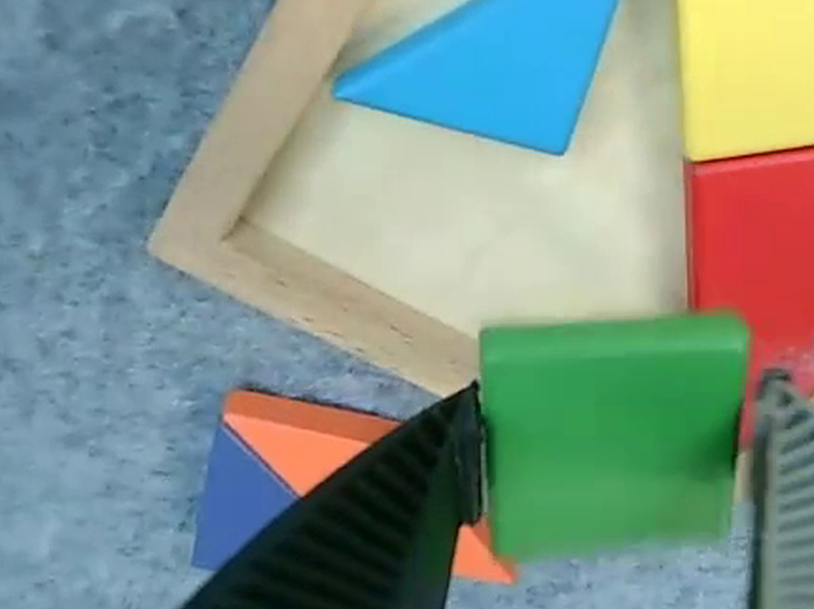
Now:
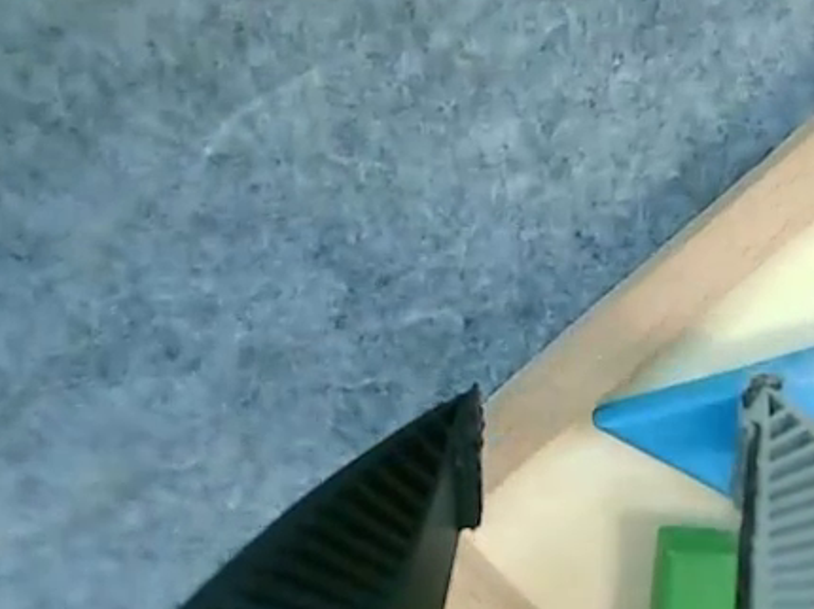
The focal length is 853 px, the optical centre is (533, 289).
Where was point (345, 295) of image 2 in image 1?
[42, 12]
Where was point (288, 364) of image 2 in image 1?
[24, 99]
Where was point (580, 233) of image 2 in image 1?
out of view
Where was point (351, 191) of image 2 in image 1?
out of view
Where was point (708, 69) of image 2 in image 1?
out of view
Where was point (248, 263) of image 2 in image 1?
out of view
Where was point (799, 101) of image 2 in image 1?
out of view
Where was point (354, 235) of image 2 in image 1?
out of view
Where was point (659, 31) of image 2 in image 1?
out of view
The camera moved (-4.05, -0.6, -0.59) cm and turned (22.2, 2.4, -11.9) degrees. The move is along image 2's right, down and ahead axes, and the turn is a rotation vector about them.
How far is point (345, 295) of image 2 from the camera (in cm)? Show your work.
In image 1: (42, 12)
Lens distortion: small
Corrected for the turn = (42, 12) rotated by (-22.2, -2.4, 11.9) degrees = (61, 254)
Disparity in x = 61 − 345 = -284 px
Pixels from centre = 61 − 533 = -472 px
Depth = (focal length × move right − pixels from centre × move ahead) / disparity = (853 × (-4.05) − (-472) × (-0.59)) / (-284) = (-3454.65 − 278.48) / (-284) = -3733.13 / (-284) = 13.1 cm
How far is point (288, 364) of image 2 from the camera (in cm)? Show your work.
In image 1: (24, 99)
Lens distortion: small
Corrected for the turn = (24, 99) rotated by (-22.2, -2.4, 11.9) degrees = (8, 327)
Disparity in x = 8 − 288 = -280 px
Pixels from centre = 8 − 533 = -525 px
Depth = (focal length × move right − pixels from centre × move ahead) / disparity = (853 × (-4.05) − (-525) × (-0.59)) / (-280) = (-3454.65 − 309.75) / (-280) = -3764.4 / (-280) = 13.4 cm
